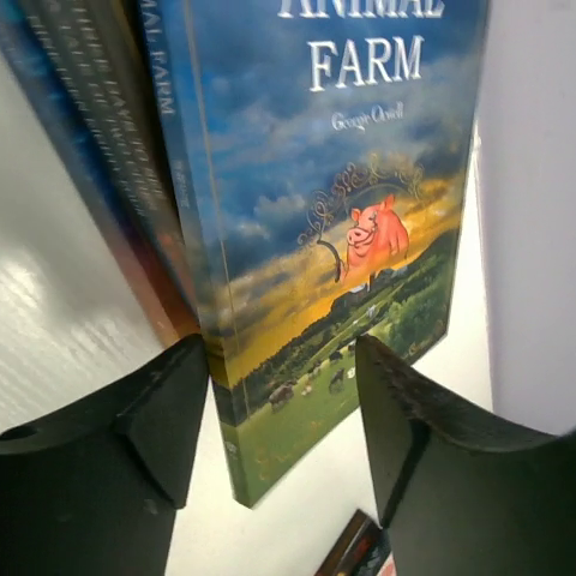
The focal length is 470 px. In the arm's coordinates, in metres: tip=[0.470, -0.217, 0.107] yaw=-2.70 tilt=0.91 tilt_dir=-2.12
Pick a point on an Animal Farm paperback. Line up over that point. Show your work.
Animal Farm paperback: at (321, 180)
Spot straight below the gripper: (263, 337)
Gap right in the picture ≈ 0.027 m
Gap up in the picture ≈ 0.047 m
Picture right, in the arm's axes = (cos(yaw), sin(yaw)) = (cos(-2.70), sin(-2.70)) = (-0.904, -0.427)
Picture up, in the arm's axes = (-sin(yaw), cos(yaw)) = (0.427, -0.904)
Move = gap right × picture right + gap up × picture up = 0.027 × (-0.904, -0.427) + 0.047 × (0.427, -0.904) = (-0.004, -0.054) m
New position = tip + move = (0.470, -0.217) + (-0.004, -0.054) = (0.466, -0.271) m
Distance to move = √((-0.004)² + (-0.054)²) = 0.054 m
Lined up before the move (within 0.02 m)? 0.054 ≥ 0.02, so no
